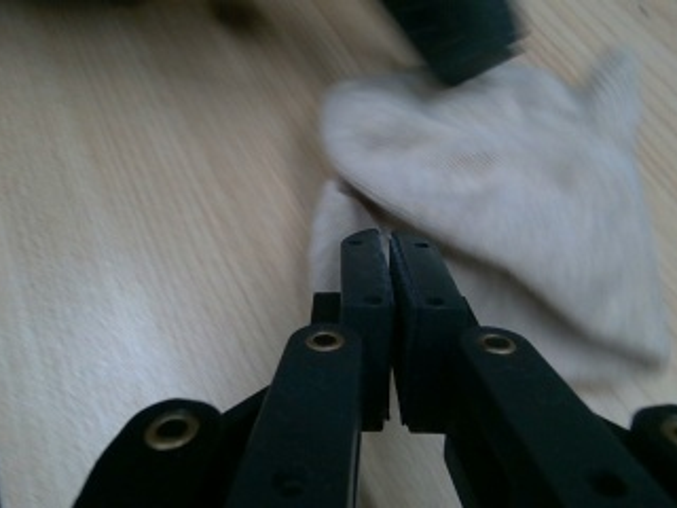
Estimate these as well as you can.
- farther target (point 204,418, point 293,236): Point 293,236
- point 225,248 z-depth: 121 millimeters
- depth at point 597,219: 107 millimeters
- the sock at pixel 502,212 depth (from camera): 105 millimeters
- the sock at pixel 502,212 ↔ point 293,236 distance: 53 millimeters
- foreground pick, point 544,79 vs point 106,227: Point 106,227
- point 106,227–point 225,248 distance: 32 millimeters
- 3D dist point 204,418 to point 597,219: 96 millimeters
